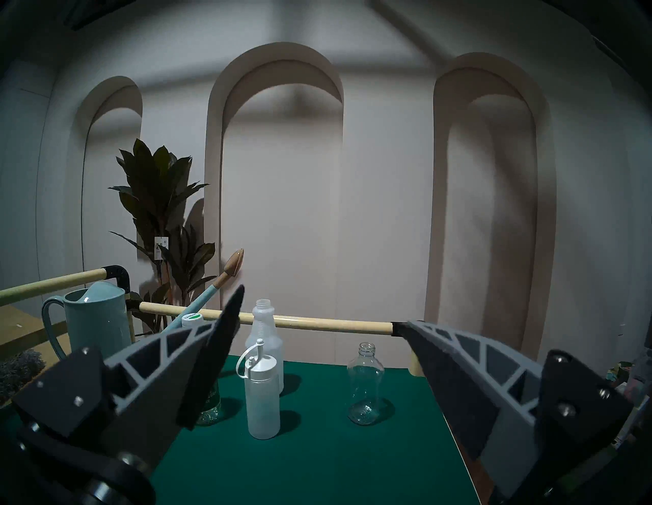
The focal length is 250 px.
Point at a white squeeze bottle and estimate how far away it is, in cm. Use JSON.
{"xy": [261, 369], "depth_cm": 34.7}
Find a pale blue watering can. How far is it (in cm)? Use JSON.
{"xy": [96, 311], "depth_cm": 34.7}
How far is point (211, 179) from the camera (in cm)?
147.8
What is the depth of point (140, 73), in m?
1.368
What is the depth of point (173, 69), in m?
1.351
